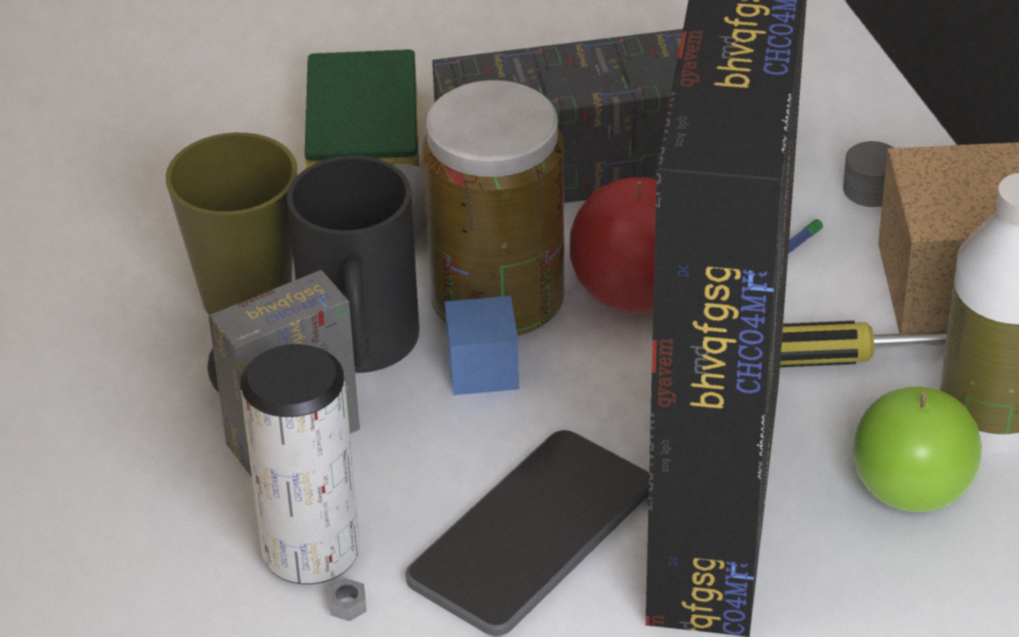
> For this image, determine the depth of the mug near (363,254).
(A) 3.2 m
(B) 2.1 m
(C) 0.9 m
(D) 1.4 m
D
> quick q: the nut near (345,592) under 0.61 m from the cam?
(A) No
(B) Yes
A
> Depth check: which is nearer the camera, point (422,122) or the jar near (495,200)?
(A) point (422,122)
(B) the jar near (495,200)
B
